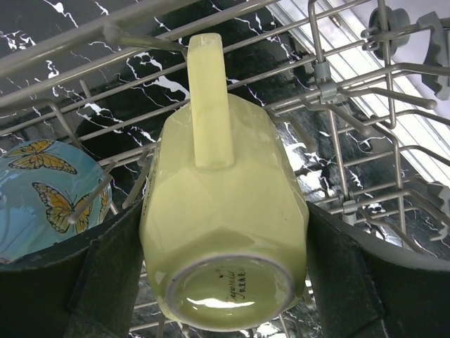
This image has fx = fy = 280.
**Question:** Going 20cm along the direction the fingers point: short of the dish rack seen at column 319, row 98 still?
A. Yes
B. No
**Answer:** B

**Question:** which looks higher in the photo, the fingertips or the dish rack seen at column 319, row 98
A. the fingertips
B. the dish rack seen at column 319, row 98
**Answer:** B

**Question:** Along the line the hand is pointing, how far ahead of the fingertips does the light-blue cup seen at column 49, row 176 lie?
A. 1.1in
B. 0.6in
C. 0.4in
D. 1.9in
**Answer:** A

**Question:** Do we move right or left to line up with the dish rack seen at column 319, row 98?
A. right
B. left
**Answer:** A

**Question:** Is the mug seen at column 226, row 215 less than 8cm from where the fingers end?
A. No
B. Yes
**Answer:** B

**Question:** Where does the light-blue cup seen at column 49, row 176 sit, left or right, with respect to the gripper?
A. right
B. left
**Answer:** B

